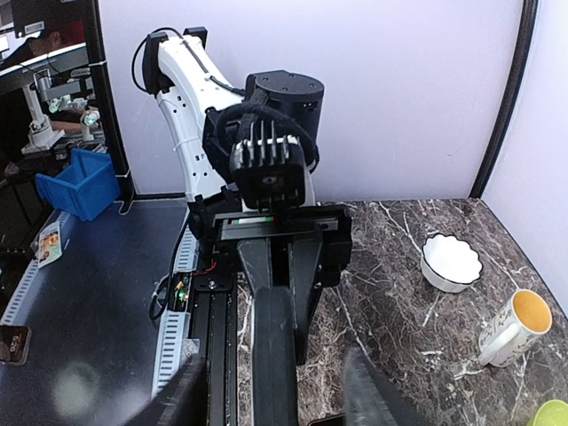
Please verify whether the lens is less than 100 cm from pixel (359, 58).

Yes.

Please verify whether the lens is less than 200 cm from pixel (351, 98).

Yes.

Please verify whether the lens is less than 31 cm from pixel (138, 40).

No.

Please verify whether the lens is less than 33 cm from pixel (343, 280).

No.

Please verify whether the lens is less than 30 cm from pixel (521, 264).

No.

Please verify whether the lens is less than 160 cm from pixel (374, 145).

Yes.

